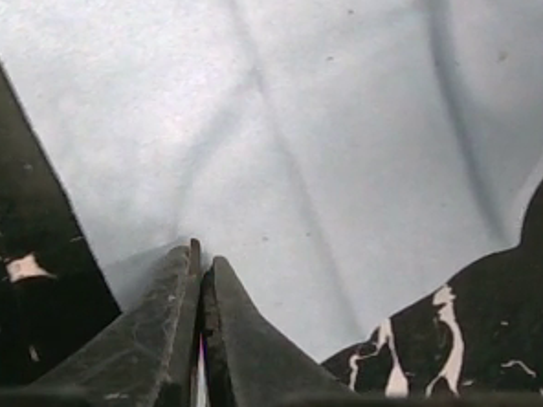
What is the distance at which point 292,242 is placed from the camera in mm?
162

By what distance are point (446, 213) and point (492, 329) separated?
0.04 m

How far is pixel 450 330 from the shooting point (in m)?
0.19

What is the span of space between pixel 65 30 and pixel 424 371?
12.3 cm

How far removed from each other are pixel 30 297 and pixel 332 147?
72 millimetres

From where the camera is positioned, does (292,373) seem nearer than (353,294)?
Yes

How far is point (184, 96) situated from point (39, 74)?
0.095 ft

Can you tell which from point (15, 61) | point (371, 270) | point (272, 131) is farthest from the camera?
point (371, 270)

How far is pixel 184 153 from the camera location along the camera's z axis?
14.5cm

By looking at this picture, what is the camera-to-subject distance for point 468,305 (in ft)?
0.63

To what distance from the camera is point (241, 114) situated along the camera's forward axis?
149 millimetres

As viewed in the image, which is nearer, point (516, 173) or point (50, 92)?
point (50, 92)

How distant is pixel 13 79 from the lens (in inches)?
4.95

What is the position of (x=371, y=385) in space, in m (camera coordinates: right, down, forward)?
(0.024, 0.045, 0.182)

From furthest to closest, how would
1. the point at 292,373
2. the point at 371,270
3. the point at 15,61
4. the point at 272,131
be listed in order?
the point at 371,270 → the point at 272,131 → the point at 15,61 → the point at 292,373

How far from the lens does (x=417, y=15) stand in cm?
16.4

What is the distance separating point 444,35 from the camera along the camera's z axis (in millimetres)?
169

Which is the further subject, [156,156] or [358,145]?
[358,145]

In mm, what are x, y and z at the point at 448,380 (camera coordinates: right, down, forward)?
(46, 46, 194)

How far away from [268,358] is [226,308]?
20mm

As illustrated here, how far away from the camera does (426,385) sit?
0.624 ft

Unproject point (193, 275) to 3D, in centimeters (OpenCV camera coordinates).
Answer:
(-1.4, 1.3, 13.0)

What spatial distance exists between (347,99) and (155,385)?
9.6 centimetres
